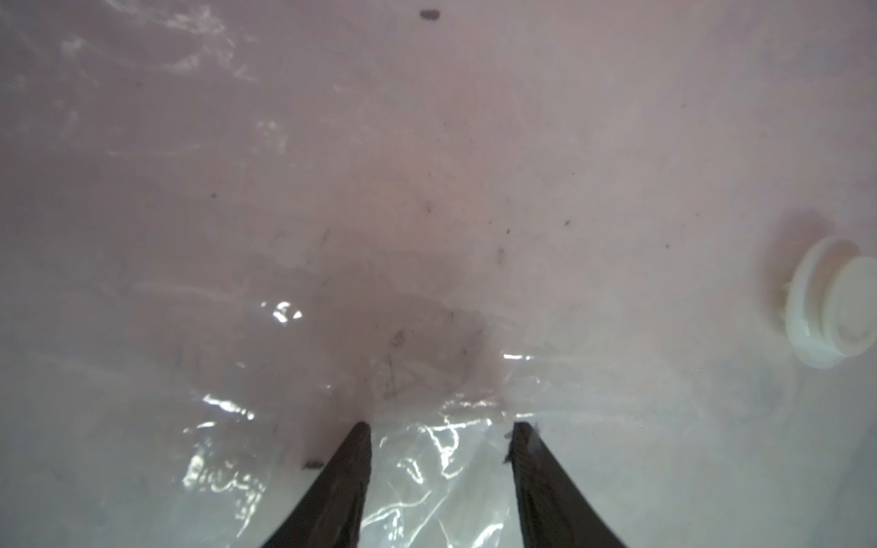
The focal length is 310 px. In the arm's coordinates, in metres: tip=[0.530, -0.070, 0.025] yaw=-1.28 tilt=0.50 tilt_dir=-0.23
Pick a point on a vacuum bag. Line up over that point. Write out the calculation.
Vacuum bag: pixel (407, 478)
Where the gripper would land: (432, 430)
Error right in the picture ≈ -0.008 m
Error up in the picture ≈ -0.014 m
Picture right, in the arm's axes = (cos(yaw), sin(yaw)) = (cos(-1.28), sin(-1.28)) = (0.287, -0.958)
Picture up, in the arm's axes = (-sin(yaw), cos(yaw)) = (0.958, 0.287)
Move = error right × picture right + error up × picture up = -0.008 × (0.287, -0.958) + (-0.014) × (0.958, 0.287) = (-0.016, 0.004) m
Target = tip + move = (0.530, -0.070) + (-0.016, 0.004) = (0.514, -0.066) m
Length of the move = √((-0.016)² + 0.004²) = 0.016 m
Lined up already (within 0.02 m)? 0.016 < 0.02, so yes
